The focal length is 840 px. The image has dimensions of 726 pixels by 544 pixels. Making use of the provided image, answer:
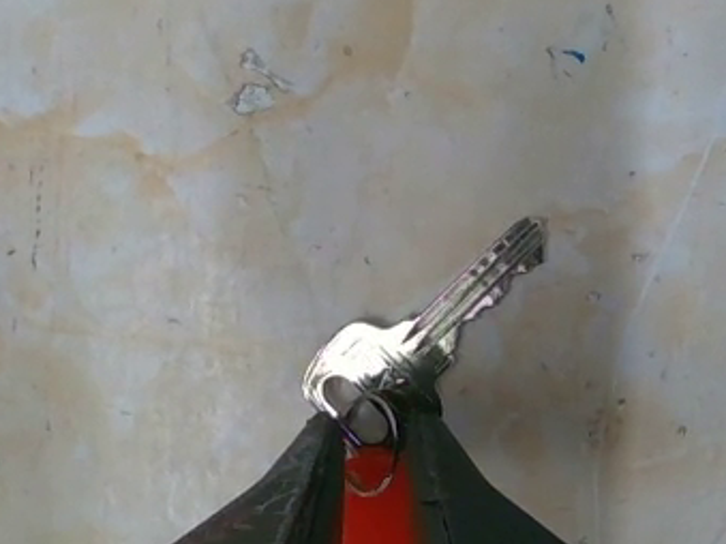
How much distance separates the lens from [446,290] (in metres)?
0.149

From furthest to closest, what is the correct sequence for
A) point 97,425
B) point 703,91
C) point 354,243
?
point 97,425
point 354,243
point 703,91

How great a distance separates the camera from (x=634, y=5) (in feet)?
0.447

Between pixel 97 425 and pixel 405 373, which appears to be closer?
pixel 405 373

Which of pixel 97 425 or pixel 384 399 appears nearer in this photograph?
pixel 384 399

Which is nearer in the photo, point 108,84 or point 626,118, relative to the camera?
point 626,118

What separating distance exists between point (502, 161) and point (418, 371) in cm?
4.0

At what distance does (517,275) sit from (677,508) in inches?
1.89

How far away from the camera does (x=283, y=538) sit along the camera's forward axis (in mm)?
87

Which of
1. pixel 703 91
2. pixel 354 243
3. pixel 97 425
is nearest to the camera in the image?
pixel 703 91

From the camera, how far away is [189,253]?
0.543 feet

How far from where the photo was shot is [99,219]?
0.564 ft

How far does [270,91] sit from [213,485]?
7.7 cm

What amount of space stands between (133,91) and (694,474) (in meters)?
0.126

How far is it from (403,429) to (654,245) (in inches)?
2.09

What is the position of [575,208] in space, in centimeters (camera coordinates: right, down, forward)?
(3.6, -1.1, 14.1)

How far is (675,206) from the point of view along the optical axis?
136 millimetres

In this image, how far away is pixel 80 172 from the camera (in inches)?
6.80

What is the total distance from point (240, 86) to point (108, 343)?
59mm

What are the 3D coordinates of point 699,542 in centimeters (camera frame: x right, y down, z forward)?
(5.7, 4.6, 13.6)

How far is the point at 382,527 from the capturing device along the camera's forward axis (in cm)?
14.5

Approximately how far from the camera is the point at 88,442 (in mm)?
176

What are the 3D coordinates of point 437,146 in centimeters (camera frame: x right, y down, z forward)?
(1.3, -2.2, 14.8)
